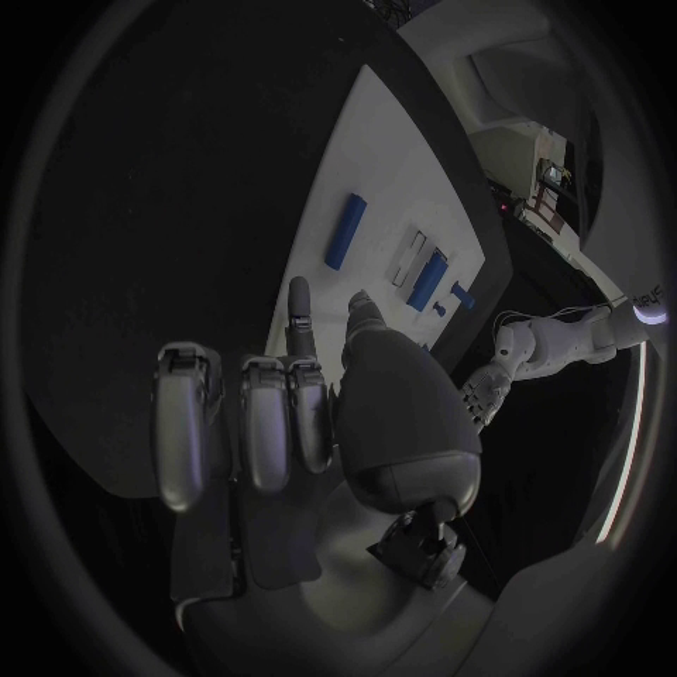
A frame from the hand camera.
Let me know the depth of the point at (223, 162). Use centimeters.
Approximately 8.9cm
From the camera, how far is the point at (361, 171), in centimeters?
Approximately 12.9cm
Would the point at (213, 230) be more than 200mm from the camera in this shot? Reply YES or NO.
NO
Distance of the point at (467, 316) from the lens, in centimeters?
Approximately 44.7cm
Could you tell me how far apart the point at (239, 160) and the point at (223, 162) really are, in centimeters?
Approximately 1.0cm
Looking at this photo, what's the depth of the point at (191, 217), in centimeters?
Approximately 9.7cm
